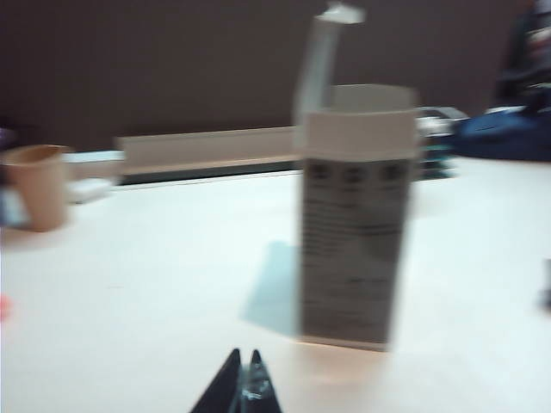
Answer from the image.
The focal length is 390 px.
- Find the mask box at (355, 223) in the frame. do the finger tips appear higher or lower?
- lower
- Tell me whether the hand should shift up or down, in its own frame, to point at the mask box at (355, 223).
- down
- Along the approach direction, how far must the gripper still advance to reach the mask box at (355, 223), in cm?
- 16.4 cm
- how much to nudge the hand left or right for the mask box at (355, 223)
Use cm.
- right: 5.7 cm
